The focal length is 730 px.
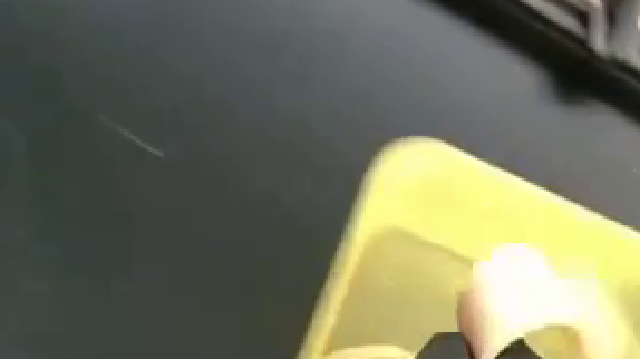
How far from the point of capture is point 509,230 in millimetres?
241

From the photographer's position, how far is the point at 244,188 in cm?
28.3

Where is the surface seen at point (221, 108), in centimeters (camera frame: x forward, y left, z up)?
(29.2, 3.7, 2.7)

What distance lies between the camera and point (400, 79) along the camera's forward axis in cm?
31.0

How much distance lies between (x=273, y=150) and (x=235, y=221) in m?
0.03

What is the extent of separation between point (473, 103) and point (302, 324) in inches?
4.78

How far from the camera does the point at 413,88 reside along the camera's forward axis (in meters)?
0.31

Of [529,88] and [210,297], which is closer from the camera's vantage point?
[210,297]

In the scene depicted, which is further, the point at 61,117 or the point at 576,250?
the point at 61,117

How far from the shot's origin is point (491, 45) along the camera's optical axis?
0.32m

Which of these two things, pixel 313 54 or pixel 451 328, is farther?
pixel 313 54

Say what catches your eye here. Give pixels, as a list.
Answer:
- yellow-green basket (373,233)
- tan band (514,297)

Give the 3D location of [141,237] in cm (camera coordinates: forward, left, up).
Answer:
(27.0, 6.3, -2.1)

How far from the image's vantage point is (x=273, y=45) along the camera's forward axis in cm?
30.5

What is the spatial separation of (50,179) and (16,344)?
2.31 inches

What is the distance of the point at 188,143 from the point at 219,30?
0.164 ft

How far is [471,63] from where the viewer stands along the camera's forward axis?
319mm

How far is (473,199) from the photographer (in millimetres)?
233
